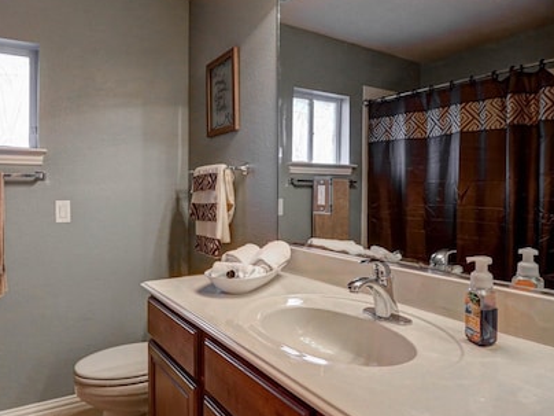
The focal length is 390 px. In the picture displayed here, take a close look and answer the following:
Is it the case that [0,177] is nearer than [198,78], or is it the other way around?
[0,177]

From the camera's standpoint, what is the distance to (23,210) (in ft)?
6.19

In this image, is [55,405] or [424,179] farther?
[55,405]

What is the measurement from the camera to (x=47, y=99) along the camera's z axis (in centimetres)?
191

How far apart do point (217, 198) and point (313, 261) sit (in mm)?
592

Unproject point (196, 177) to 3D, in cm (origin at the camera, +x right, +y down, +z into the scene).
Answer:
(-43, -16, 203)

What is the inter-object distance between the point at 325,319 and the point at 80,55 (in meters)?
1.87

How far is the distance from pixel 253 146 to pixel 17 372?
5.48ft

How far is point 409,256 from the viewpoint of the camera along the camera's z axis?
1245 millimetres

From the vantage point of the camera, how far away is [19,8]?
183cm

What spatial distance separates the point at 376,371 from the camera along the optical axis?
771 mm

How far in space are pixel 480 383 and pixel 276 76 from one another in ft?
4.28

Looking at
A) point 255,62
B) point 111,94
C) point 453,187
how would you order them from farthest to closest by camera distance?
point 111,94
point 255,62
point 453,187

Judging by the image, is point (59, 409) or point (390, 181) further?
point (59, 409)

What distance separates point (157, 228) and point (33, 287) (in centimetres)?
71

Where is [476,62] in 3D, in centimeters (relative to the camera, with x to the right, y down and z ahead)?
(53, -40, 110)

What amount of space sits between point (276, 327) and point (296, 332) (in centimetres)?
8

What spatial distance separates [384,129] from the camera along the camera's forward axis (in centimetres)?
133

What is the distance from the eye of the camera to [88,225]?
6.78 feet

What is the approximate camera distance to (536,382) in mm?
755

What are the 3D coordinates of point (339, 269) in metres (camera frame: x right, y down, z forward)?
(0.21, 0.21, 1.42)

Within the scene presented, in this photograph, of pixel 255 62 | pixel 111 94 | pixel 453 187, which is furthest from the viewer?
pixel 111 94

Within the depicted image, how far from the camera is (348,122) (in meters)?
1.43
